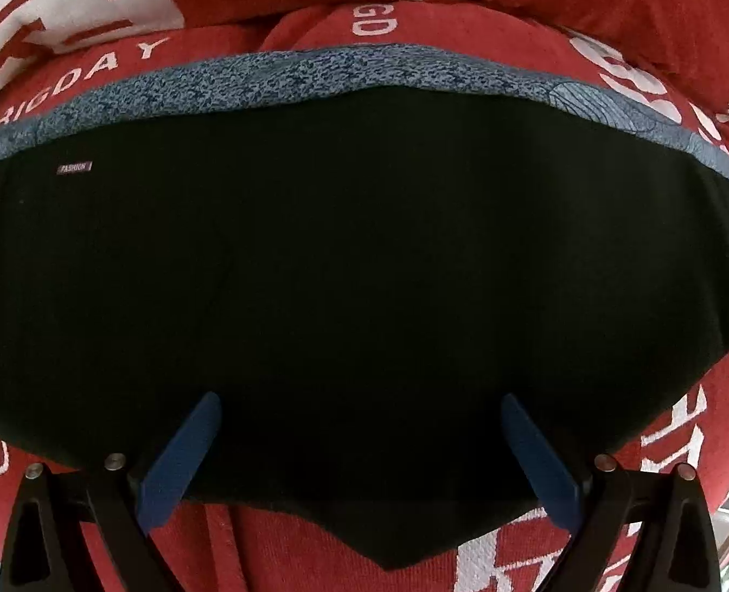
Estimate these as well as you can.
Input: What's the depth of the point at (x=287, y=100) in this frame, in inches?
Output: 5.1 in
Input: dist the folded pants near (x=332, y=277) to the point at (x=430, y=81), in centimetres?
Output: 10.1 cm
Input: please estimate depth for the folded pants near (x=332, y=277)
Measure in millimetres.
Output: 116 mm
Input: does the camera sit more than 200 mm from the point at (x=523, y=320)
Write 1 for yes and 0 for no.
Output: 0
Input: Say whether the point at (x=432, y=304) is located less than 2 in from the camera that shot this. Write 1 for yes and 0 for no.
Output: 0
